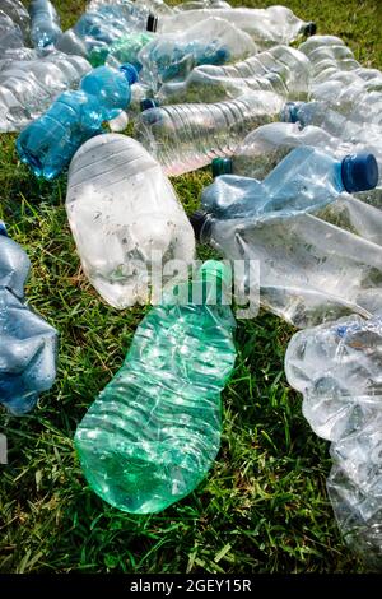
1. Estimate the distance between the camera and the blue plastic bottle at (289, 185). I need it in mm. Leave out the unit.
818
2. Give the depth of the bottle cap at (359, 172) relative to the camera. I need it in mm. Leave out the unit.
765
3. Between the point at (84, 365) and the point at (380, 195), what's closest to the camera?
point at (84, 365)
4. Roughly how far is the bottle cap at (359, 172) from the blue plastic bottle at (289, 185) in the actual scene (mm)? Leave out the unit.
77
